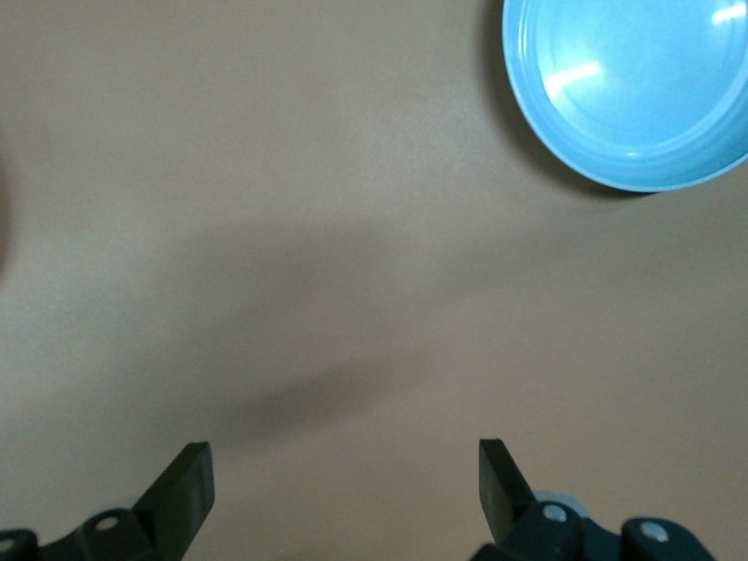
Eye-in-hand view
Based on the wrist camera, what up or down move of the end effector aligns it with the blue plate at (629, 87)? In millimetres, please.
In tool coordinates, the vertical delta from the gripper's pointing axis to the blue plate is 170 mm up.

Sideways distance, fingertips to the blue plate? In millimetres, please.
To be in line with the blue plate, the fingertips should slide 176 mm to the right.

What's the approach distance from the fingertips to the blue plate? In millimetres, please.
Along the gripper's pointing direction, the blue plate lies ahead of the fingertips by 145 mm.

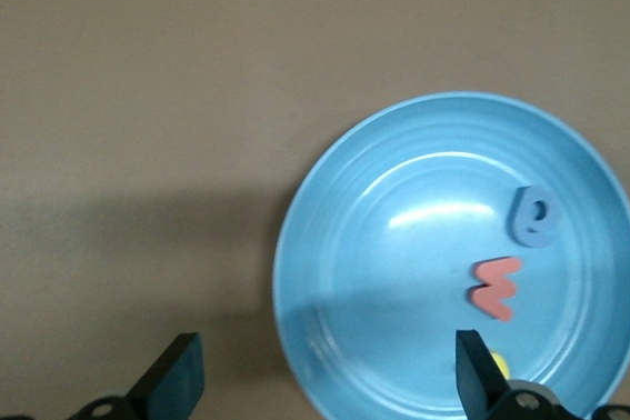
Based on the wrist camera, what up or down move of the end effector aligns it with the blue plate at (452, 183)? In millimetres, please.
In tool coordinates, the vertical delta from the gripper's pointing axis to the blue plate is 48 mm up.

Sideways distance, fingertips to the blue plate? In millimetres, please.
To be in line with the blue plate, the fingertips should slide 66 mm to the right.

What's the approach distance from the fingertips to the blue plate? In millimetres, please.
Along the gripper's pointing direction, the blue plate lies ahead of the fingertips by 87 mm.

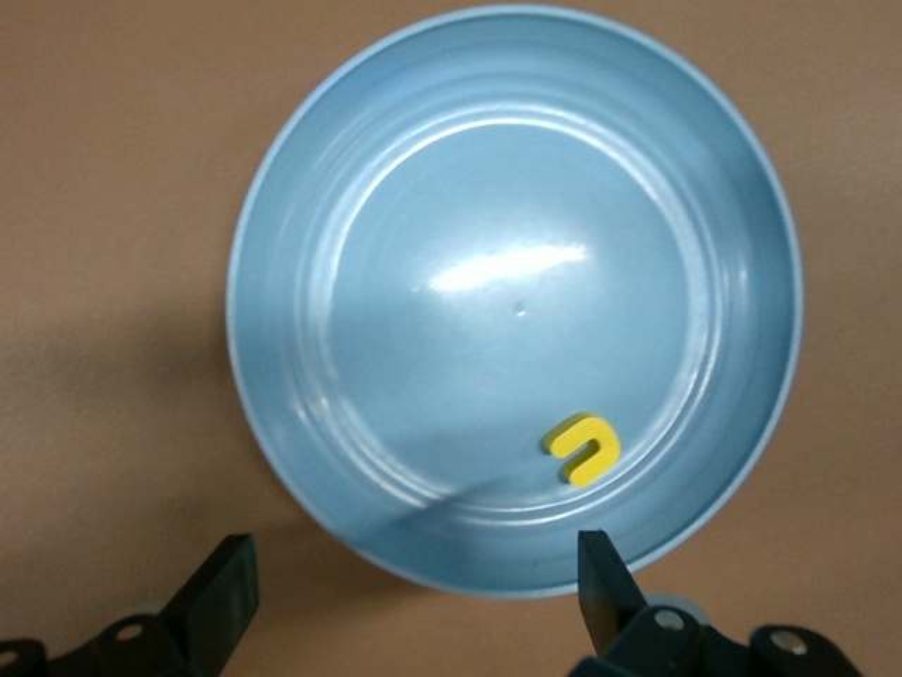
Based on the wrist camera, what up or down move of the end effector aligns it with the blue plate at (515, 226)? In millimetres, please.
In tool coordinates, the vertical delta from the gripper's pointing axis to the blue plate is 97 mm up.

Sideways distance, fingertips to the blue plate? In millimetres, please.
To be in line with the blue plate, the fingertips should slide 34 mm to the right.

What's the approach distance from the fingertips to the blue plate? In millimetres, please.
Along the gripper's pointing direction, the blue plate lies ahead of the fingertips by 48 mm.

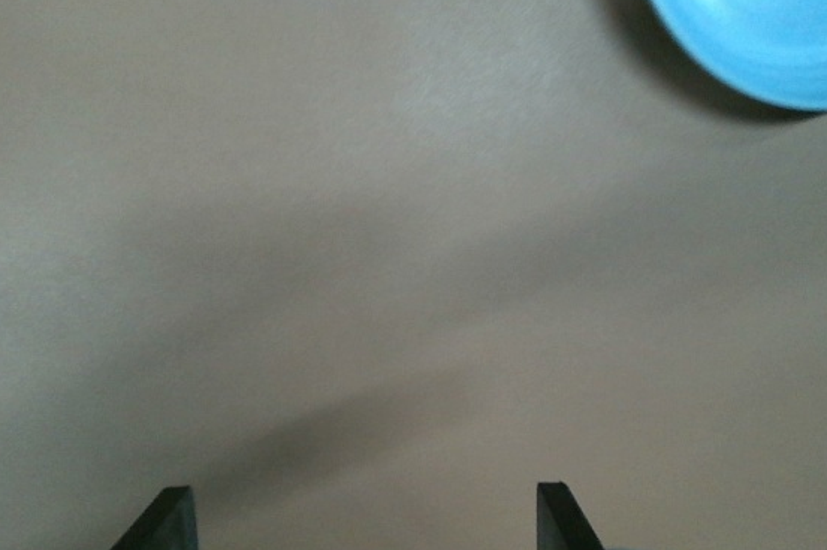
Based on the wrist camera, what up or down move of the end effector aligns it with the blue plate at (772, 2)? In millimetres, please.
In tool coordinates, the vertical delta from the gripper's pointing axis to the blue plate is 176 mm up.

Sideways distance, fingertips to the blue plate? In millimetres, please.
To be in line with the blue plate, the fingertips should slide 181 mm to the right.

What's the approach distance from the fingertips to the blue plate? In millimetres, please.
Along the gripper's pointing direction, the blue plate lies ahead of the fingertips by 119 mm.

